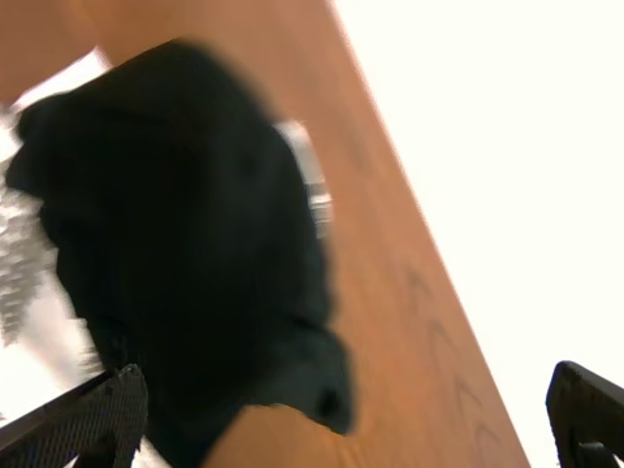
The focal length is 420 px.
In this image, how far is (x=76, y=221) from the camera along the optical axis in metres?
0.22

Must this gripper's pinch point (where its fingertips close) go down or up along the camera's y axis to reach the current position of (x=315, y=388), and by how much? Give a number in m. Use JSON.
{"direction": "down", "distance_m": 0.067}

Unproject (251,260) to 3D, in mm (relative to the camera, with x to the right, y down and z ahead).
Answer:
(-32, 14, 229)

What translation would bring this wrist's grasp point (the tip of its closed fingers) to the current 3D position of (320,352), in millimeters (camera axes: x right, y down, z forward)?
(0, 40, 167)

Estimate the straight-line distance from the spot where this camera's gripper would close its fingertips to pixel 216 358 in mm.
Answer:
148

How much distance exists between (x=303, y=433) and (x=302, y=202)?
27.7 centimetres

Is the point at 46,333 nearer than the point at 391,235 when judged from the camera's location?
Yes

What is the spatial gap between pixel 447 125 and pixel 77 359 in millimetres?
497

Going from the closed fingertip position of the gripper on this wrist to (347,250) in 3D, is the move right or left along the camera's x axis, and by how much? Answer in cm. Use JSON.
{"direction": "right", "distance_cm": 3.9}

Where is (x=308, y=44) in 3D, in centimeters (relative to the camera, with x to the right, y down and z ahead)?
(-0.3, -23.2, 51.8)

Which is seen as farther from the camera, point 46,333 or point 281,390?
point 281,390

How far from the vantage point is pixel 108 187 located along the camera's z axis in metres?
0.21

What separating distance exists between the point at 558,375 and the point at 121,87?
0.22m

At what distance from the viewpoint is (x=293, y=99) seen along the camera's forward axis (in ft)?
1.59

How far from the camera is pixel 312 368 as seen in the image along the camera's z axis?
0.869 ft

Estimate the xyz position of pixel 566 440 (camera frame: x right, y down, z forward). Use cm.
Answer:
(5.3, 4.3, 8.4)

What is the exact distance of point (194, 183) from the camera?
21.6cm

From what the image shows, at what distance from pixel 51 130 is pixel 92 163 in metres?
0.02

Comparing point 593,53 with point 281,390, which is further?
point 593,53

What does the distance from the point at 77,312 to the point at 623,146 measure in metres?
0.54

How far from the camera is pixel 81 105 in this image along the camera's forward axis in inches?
8.20

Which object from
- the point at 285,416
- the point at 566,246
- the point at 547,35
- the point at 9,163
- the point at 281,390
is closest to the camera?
the point at 9,163

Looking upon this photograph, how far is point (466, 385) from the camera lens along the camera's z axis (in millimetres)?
660

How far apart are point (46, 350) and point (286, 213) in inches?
5.67

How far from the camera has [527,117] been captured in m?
0.50

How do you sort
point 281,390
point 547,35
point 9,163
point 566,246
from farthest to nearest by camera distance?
1. point 566,246
2. point 547,35
3. point 281,390
4. point 9,163

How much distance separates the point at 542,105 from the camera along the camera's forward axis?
18.90 inches
